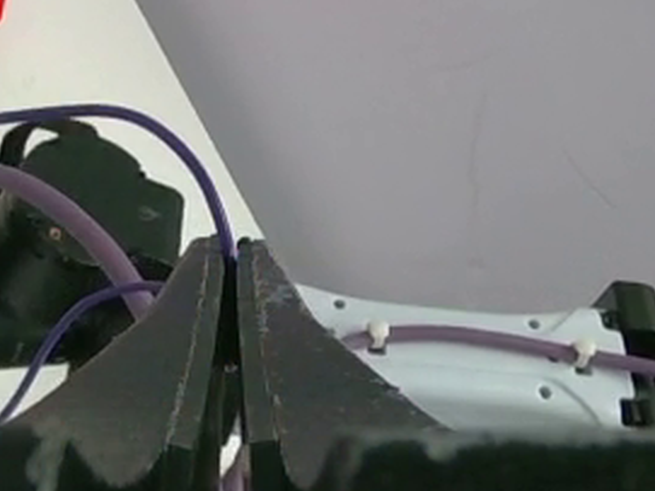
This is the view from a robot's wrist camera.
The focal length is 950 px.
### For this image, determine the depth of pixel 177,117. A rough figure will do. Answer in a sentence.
The distance from the camera to pixel 177,117 is 944 mm.

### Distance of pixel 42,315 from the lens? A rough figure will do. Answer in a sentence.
The distance between the lens and pixel 42,315 is 354 mm.

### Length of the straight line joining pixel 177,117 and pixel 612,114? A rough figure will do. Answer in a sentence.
In the real scene, pixel 177,117 and pixel 612,114 are separated by 412 mm, point to point.

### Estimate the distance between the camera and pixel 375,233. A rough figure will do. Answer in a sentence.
The distance between the camera and pixel 375,233 comes out to 983 mm.

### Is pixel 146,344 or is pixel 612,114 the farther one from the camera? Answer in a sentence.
Comparing how far pixel 146,344 and pixel 612,114 are from the camera, the farther is pixel 612,114.

